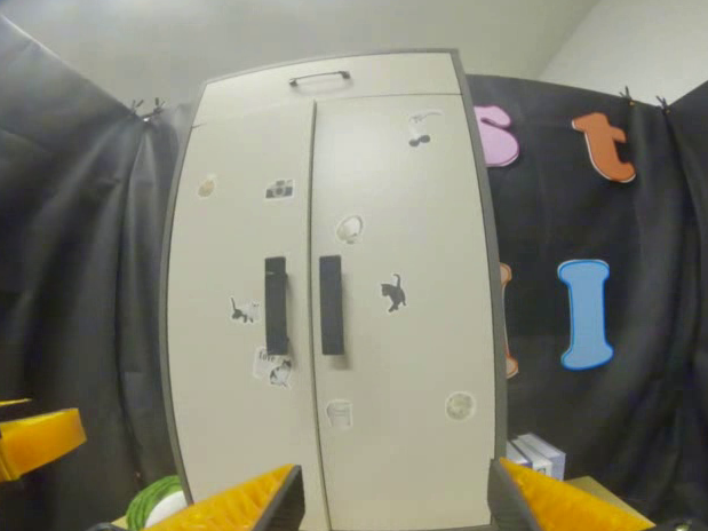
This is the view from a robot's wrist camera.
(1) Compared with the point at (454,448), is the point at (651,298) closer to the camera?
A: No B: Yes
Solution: A
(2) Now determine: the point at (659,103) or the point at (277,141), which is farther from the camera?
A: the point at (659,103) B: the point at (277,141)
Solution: A
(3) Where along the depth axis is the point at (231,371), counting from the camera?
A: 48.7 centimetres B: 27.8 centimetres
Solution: A
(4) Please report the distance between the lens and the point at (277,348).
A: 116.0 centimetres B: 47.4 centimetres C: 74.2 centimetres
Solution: B
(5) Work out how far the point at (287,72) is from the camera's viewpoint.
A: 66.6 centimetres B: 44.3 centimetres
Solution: A
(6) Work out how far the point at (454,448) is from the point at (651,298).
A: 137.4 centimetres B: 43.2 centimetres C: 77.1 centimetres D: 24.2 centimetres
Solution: C
